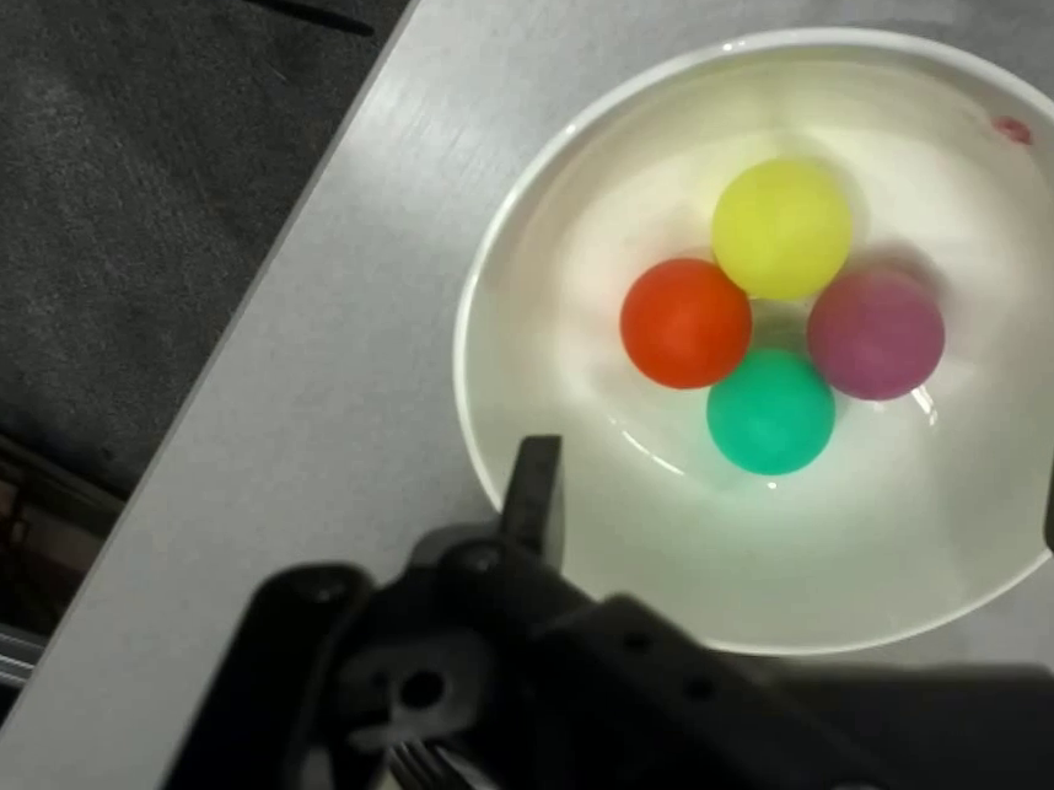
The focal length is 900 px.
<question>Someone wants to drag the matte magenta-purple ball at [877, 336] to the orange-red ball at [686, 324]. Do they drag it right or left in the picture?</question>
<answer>left</answer>
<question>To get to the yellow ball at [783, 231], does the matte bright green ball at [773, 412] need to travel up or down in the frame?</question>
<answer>up</answer>
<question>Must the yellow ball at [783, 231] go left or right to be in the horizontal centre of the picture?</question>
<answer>left</answer>
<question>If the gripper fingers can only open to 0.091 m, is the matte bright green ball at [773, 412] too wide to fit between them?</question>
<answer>nope</answer>
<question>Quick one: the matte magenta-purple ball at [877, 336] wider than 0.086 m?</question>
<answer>nope</answer>
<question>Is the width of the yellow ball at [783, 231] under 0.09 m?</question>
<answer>yep</answer>
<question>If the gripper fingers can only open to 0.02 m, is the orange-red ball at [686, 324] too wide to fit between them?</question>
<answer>yep</answer>
